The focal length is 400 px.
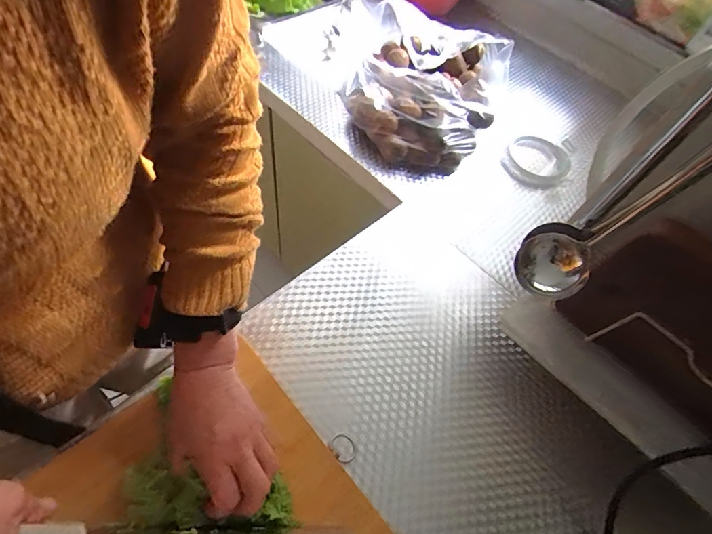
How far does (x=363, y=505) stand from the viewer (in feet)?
1.239

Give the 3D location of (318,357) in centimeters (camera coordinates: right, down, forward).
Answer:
(-4.2, 10.2, 44.9)

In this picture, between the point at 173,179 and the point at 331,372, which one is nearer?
the point at 173,179

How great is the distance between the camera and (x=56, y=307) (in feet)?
0.884

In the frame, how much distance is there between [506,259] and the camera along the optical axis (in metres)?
0.539

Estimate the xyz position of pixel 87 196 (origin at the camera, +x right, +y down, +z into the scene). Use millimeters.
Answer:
(-136, -36, 202)

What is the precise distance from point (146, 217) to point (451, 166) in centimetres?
43.6

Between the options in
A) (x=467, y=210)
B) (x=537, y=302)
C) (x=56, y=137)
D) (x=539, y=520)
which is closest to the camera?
(x=56, y=137)

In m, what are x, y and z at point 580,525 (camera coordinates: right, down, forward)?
(0.214, 0.247, 0.381)

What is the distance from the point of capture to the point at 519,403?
0.443 metres

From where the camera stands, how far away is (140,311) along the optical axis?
0.346m

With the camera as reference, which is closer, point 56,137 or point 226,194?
point 56,137

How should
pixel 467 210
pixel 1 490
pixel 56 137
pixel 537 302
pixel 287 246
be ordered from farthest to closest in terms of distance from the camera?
1. pixel 287 246
2. pixel 467 210
3. pixel 537 302
4. pixel 1 490
5. pixel 56 137

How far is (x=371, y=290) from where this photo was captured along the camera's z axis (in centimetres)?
49.2

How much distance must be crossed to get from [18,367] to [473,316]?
0.436m

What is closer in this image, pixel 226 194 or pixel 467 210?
pixel 226 194

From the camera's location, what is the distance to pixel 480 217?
576 mm

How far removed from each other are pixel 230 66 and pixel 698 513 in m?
0.577

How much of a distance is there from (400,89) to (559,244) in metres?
0.356

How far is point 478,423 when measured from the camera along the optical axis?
16.79 inches

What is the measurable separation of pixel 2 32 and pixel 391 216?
47.2cm

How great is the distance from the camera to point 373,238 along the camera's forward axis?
550 millimetres

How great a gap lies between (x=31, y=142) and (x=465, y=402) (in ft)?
1.395
